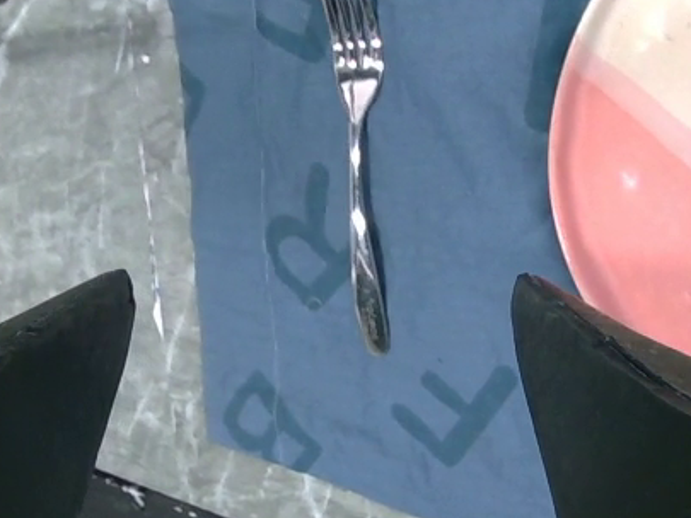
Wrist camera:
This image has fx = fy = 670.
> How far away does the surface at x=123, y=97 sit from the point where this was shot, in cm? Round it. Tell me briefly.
Estimated at 35 centimetres.
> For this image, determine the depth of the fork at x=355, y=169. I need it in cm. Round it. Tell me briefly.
28 centimetres, roughly.
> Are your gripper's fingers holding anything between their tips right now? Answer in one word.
No
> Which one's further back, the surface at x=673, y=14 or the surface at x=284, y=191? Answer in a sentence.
The surface at x=284, y=191 is further away.
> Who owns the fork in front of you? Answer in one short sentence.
I can't tell from the photo who owns the fork.
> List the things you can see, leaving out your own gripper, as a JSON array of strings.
["metal fork", "pink and cream dish", "blue cloth with letters on it", "grey surface"]
